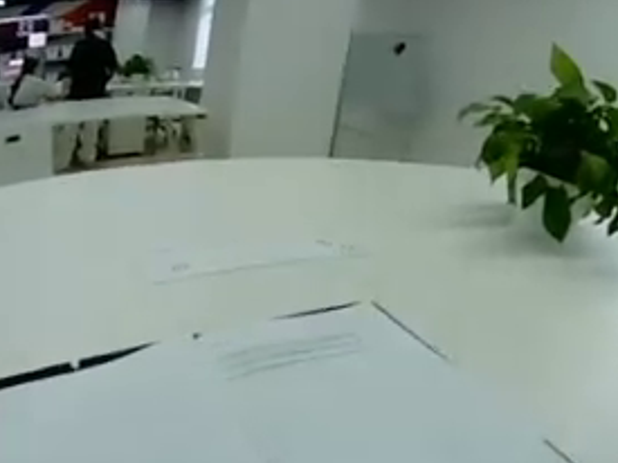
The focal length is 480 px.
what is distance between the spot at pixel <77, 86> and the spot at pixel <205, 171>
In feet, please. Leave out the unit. 12.1
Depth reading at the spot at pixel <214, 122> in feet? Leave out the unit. 9.8
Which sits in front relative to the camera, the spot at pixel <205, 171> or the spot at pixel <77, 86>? spot at pixel <205, 171>
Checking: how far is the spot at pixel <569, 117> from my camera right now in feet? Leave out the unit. 2.6
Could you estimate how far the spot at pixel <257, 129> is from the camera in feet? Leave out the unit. 9.5
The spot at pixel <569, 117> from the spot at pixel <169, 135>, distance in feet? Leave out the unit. 15.1
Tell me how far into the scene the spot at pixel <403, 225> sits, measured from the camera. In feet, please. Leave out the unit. 2.6
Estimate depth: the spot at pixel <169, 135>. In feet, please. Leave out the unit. 16.0
